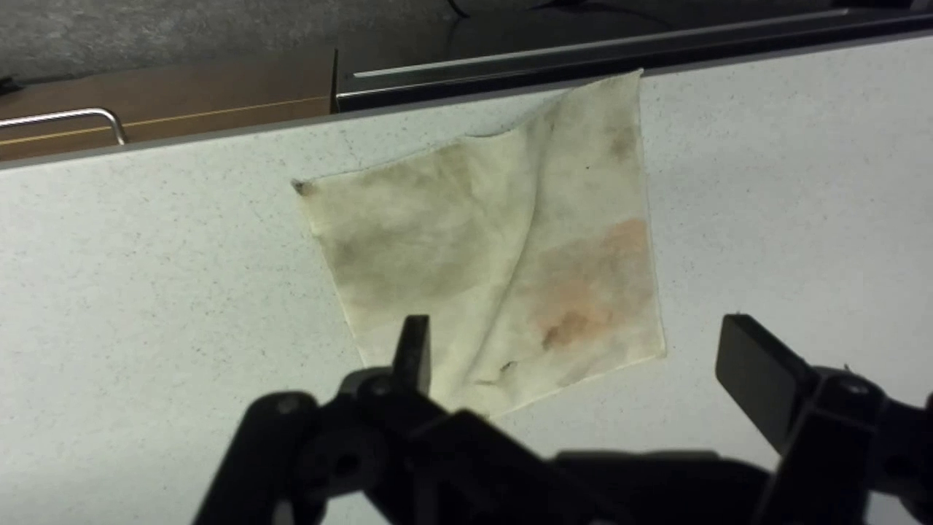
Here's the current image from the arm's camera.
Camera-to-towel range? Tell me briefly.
About 444 mm from the camera.

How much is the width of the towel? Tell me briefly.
277 mm

